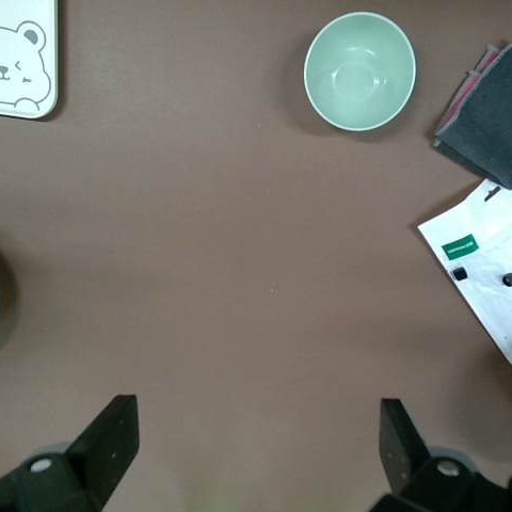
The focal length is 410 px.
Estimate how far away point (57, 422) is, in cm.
62.4
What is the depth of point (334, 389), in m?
0.59
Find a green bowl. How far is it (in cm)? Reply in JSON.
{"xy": [358, 69], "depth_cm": 48.1}
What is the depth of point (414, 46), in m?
0.48
